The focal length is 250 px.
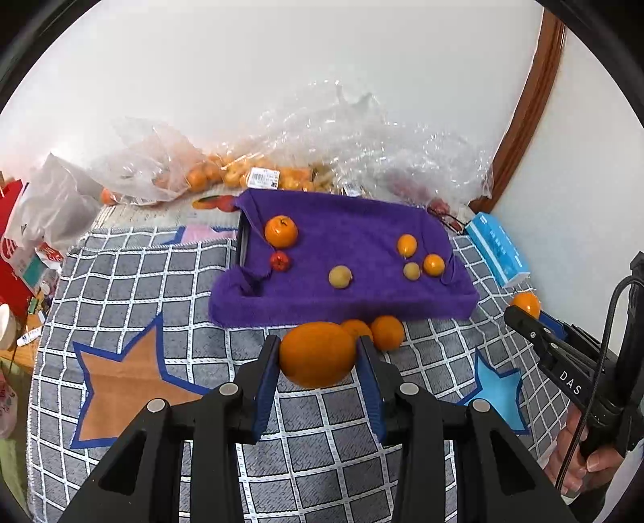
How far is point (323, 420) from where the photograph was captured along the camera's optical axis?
0.663 feet

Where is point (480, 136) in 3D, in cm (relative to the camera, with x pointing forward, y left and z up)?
(47.2, -43.5, 38.2)

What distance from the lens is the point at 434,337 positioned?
0.292 meters

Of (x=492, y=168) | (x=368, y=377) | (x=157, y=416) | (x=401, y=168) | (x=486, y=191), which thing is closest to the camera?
(x=157, y=416)

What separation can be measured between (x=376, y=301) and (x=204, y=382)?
19.3 centimetres

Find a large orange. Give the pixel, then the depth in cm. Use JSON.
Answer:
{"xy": [317, 354], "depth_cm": 10.3}

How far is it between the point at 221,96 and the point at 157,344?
42.2cm

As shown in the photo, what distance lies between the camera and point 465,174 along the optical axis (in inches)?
18.48

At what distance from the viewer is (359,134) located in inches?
15.03

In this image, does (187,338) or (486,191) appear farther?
(486,191)

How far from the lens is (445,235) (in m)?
0.390

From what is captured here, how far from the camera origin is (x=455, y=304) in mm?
297

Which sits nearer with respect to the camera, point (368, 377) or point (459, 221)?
point (368, 377)

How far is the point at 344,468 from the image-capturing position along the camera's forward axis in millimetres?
170

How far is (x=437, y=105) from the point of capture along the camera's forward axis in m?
0.406

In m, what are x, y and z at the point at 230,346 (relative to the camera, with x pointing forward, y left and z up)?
(0.234, 0.088, -0.068)

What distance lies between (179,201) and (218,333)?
0.256 metres

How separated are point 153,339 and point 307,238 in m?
0.239
